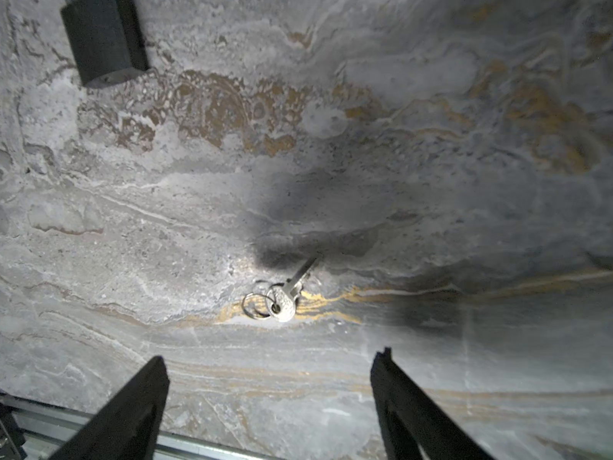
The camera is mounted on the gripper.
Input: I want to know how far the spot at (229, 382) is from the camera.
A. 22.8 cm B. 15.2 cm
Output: B. 15.2 cm
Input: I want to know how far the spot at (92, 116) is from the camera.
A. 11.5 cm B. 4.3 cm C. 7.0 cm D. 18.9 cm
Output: A. 11.5 cm
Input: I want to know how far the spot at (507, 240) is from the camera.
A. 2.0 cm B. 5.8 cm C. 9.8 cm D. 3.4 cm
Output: C. 9.8 cm
